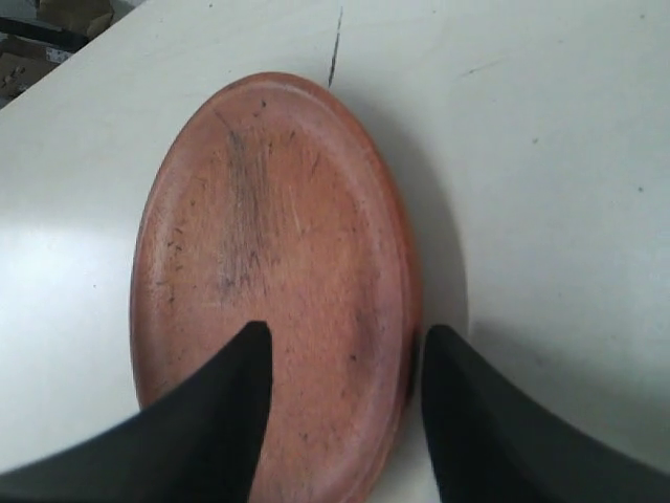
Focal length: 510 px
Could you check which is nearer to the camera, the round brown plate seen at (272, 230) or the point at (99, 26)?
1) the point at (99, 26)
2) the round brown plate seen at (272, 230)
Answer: 2
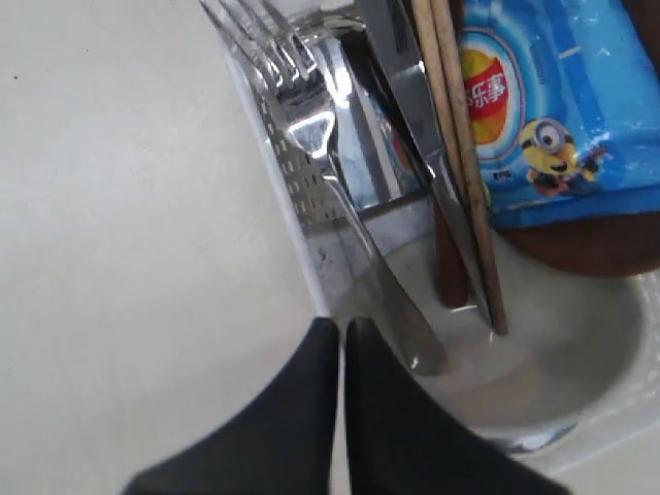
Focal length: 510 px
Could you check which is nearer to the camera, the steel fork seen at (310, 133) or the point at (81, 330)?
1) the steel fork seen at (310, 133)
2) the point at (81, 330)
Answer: 1
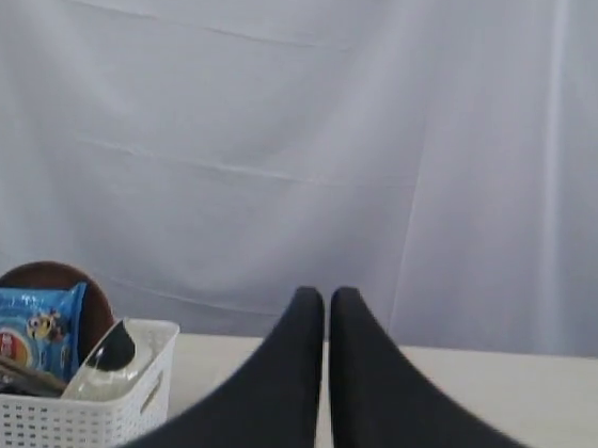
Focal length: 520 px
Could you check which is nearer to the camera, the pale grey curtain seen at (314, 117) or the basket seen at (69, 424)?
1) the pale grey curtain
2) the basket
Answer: 2
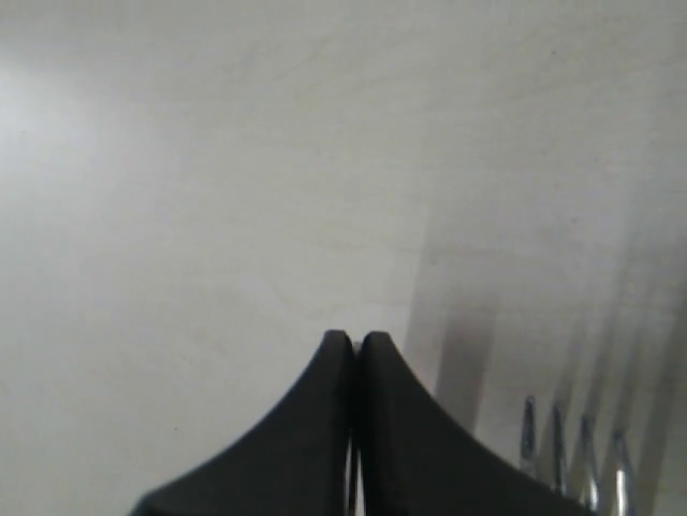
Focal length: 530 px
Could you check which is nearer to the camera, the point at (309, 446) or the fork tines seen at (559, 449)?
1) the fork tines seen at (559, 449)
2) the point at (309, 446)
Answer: 2
